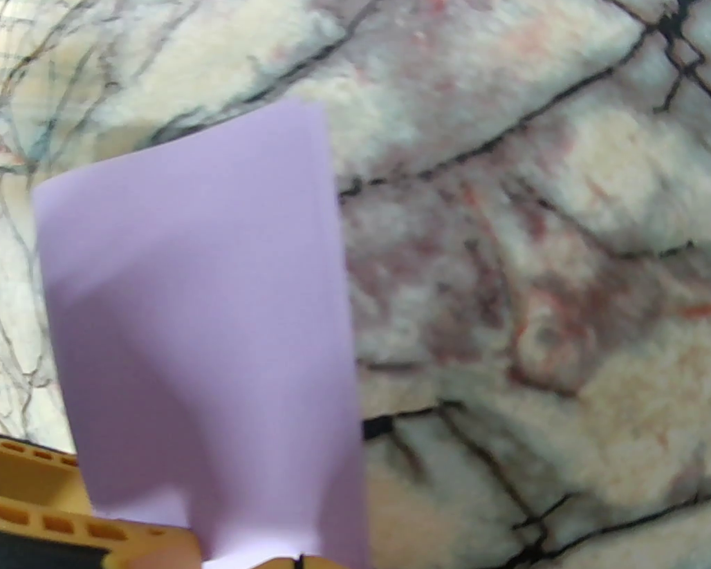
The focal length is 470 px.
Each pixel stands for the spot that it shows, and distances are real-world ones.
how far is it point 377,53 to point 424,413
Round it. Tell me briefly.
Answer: Straight line: 6 centimeters.
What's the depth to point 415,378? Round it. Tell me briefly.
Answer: About 8 centimeters from the camera.
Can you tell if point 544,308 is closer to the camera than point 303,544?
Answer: yep
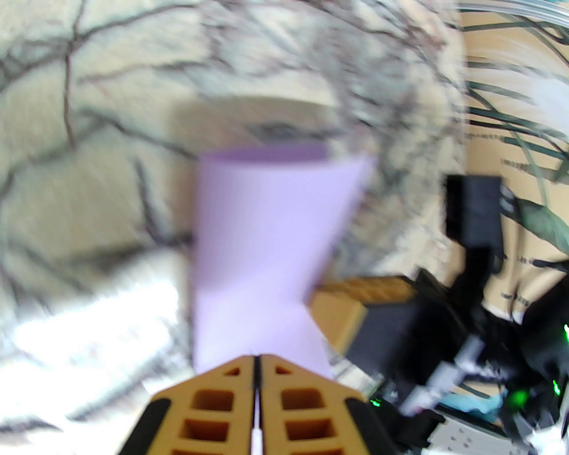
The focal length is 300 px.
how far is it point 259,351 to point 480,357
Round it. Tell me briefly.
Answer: Straight line: 15 centimeters.
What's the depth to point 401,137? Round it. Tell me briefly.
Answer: About 23 centimeters from the camera.
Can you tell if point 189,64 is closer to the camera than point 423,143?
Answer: yep
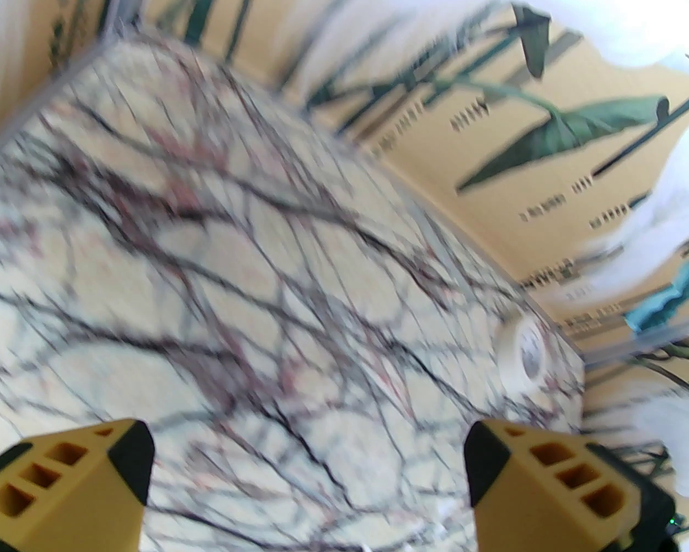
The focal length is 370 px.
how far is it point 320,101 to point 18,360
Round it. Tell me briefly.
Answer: Straight line: 43 centimeters.
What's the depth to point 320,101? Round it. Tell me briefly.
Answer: About 42 centimeters from the camera.
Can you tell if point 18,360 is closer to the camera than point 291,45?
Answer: yep
